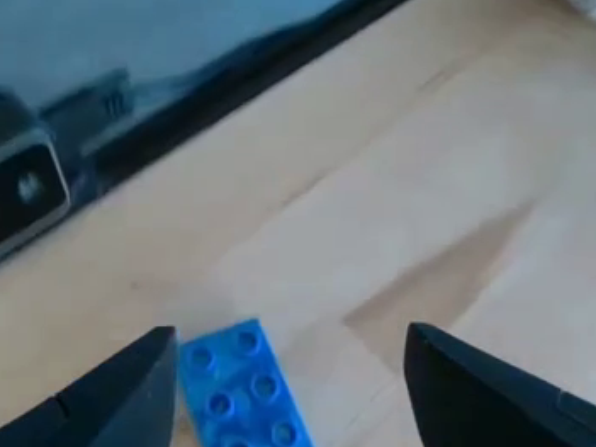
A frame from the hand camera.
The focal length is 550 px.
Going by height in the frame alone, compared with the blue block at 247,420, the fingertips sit higher.
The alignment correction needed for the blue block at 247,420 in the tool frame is 10 mm left and 56 mm down.
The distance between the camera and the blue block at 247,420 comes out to 175 mm.
